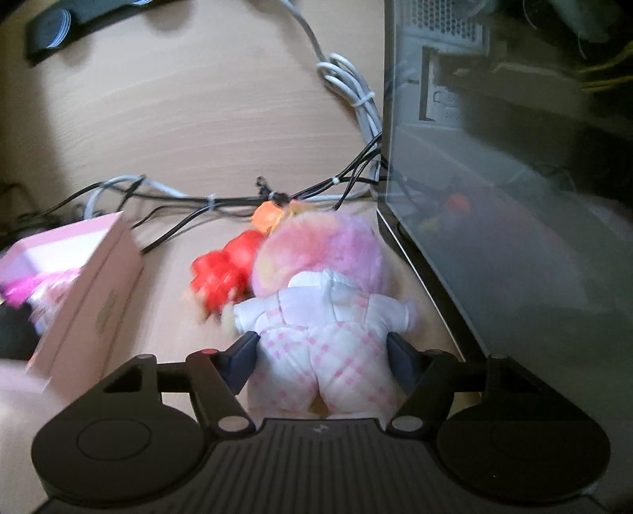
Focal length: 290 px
How far off is the spot at pixel <214, 216> from whoever took this picture?
[A] 0.211 meters
[B] 0.617 meters
[C] 0.360 meters

C

What's the 3D distance the spot at pixel <512, 269> to the spot at pixel <427, 282>?
[A] 0.425 meters
[B] 0.257 meters
[C] 0.155 meters
[D] 0.094 meters

D

Could you check if the spot at pixel <386, 70> is closer to the camera than 0.1 meters?
[A] No
[B] Yes

A

What's the camera depth reading for the spot at pixel <512, 269>?
[A] 0.125 meters
[B] 0.279 meters
[C] 0.187 meters
[D] 0.415 meters

A

